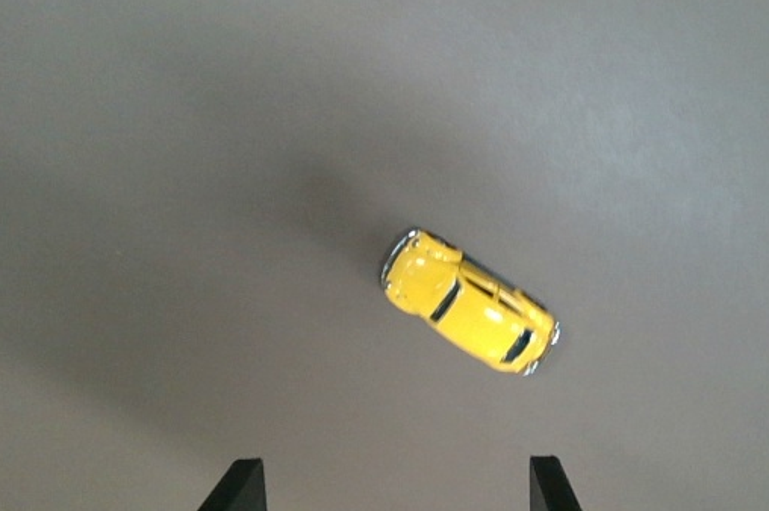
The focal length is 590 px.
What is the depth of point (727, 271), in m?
0.345
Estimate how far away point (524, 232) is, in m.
0.352
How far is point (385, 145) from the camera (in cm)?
34.7
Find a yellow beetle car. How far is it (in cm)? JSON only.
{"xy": [430, 278], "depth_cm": 33.6}
